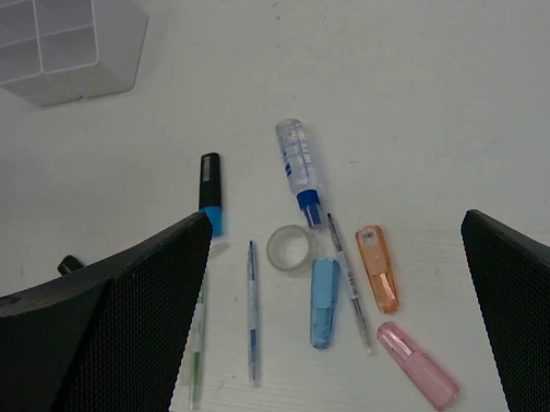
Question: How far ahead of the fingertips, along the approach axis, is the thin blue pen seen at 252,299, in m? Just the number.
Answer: 0.093

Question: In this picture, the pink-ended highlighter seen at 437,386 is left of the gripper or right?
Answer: right

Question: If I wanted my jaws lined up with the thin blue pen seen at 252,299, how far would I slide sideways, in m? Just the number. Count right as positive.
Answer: -0.091

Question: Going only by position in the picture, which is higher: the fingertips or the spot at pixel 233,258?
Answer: the fingertips

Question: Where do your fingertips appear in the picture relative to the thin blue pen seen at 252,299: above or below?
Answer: above

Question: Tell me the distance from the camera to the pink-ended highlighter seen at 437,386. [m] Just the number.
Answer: 0.363

